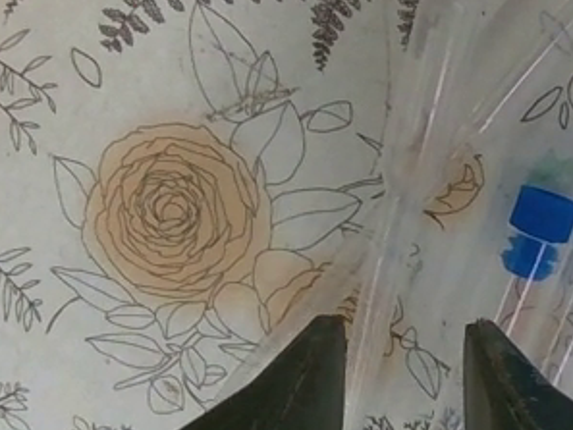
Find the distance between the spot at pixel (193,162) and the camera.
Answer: Somewhere near 182 millimetres.
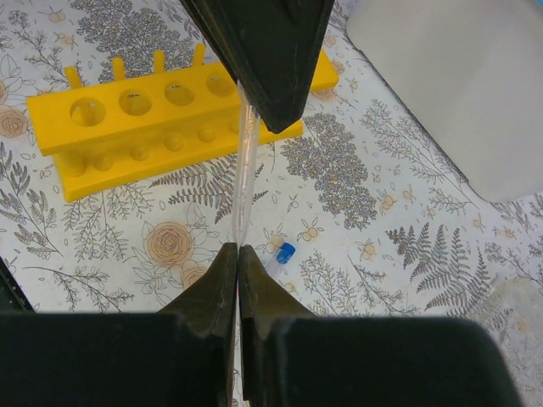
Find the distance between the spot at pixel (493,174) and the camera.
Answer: Somewhere near 400 millimetres.
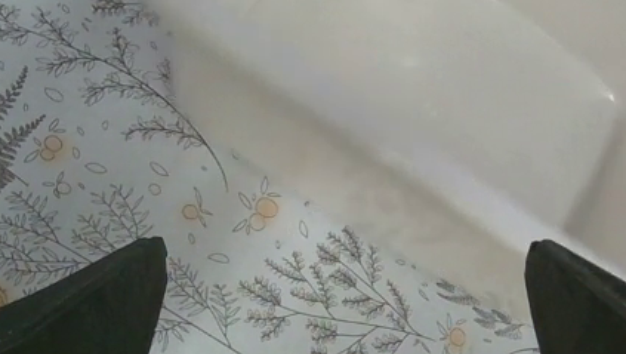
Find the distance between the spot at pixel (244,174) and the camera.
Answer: Somewhere near 365 millimetres.
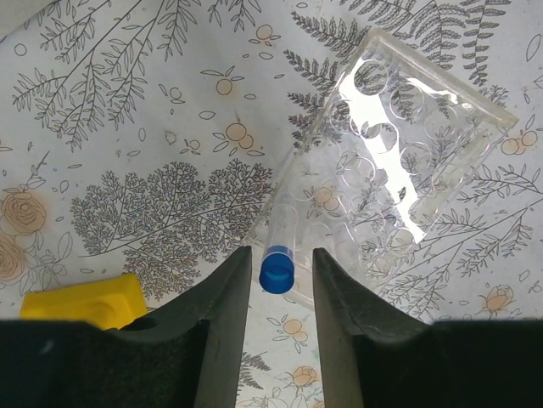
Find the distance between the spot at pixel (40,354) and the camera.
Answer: Somewhere near 32 millimetres.
